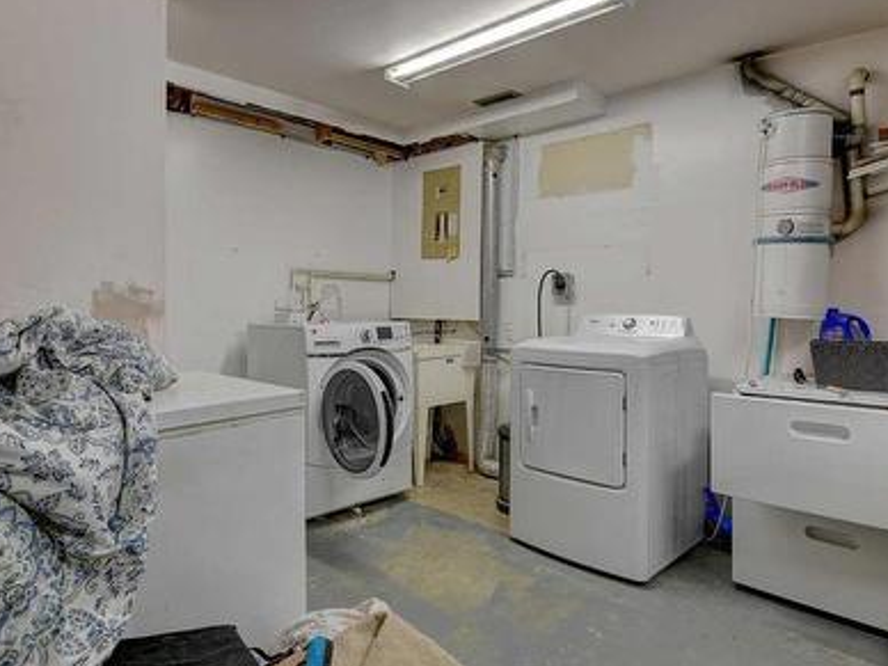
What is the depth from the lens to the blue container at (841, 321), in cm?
227.0
